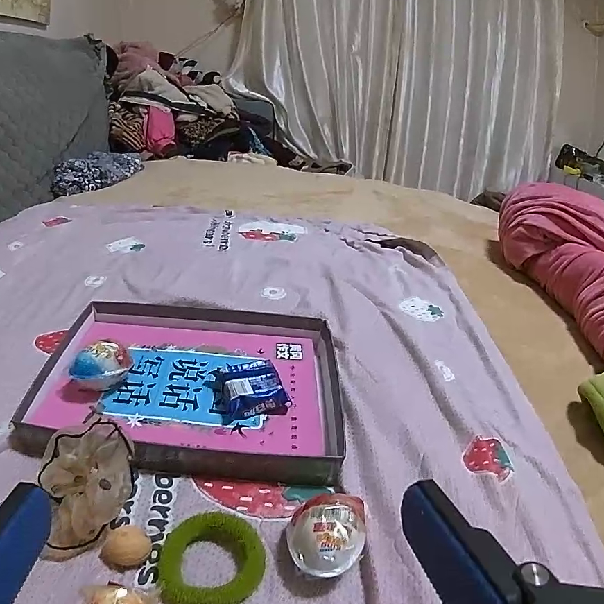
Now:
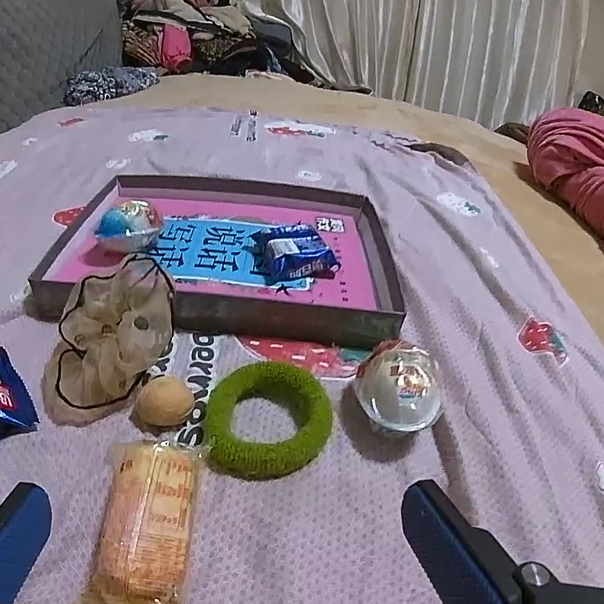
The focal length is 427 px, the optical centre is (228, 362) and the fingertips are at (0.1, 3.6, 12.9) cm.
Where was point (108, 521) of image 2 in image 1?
out of view
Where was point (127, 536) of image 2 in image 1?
out of view
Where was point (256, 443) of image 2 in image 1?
[198, 586]
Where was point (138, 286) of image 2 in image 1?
[102, 446]
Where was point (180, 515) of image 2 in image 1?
out of view
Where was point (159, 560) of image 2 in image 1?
out of view
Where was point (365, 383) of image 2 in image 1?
[294, 533]
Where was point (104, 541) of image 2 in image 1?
out of view
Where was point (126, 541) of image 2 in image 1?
out of view
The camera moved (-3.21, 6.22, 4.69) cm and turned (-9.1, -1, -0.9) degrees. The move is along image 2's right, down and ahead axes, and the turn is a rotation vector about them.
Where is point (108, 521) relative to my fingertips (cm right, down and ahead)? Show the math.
In image 1: out of view, so can't triangulate
Estimated depth: about 17.5 cm
Right of the camera: about -5.3 cm
Down from the camera: about 7.1 cm
From the fingertips = (right, down, depth) - fingertips = (-5.3, 7.1, 17.5) - (0.1, 3.6, 12.9) = (-5.4, 3.5, 4.6) cm
Is that point where the fingertips would close? no
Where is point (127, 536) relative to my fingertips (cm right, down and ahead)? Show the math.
In image 1: out of view, so can't triangulate
Estimated depth: about 16.8 cm
Right of the camera: about -4.3 cm
Down from the camera: about 7.4 cm
From the fingertips = (right, down, depth) - fingertips = (-4.3, 7.4, 16.8) - (0.1, 3.6, 12.9) = (-4.4, 3.8, 3.9) cm
Is that point where the fingertips would close? no
